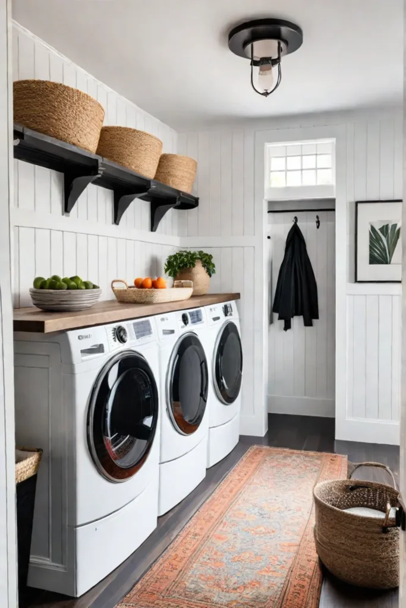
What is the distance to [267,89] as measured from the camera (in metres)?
2.85

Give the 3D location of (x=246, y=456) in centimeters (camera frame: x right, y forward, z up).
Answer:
(31, 372, -108)

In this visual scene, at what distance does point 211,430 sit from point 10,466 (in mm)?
2560

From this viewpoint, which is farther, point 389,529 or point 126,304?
point 126,304

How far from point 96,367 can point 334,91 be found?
252cm

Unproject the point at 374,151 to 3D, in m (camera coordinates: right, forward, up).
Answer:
(1.28, 3.94, 1.15)

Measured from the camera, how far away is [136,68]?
3.01m

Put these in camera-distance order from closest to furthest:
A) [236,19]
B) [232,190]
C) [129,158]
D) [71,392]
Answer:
[71,392]
[236,19]
[129,158]
[232,190]

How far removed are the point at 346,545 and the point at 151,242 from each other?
2.47 meters

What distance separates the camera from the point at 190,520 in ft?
8.96

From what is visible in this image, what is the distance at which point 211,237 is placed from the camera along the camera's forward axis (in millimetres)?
4312

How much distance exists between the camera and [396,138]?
12.7 ft

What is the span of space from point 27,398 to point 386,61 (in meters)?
2.61

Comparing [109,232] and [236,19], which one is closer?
[236,19]

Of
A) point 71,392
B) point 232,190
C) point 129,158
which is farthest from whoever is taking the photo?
point 232,190

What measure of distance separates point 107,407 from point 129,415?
188 mm

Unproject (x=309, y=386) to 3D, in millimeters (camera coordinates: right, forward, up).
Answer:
(965, 4738, -748)

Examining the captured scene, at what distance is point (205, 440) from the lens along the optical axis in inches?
130

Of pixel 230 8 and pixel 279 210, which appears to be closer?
pixel 230 8

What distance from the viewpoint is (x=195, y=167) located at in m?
4.00

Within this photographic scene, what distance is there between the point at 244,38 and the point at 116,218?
1.32 meters

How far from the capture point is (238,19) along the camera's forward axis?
247 cm

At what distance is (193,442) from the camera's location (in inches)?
121
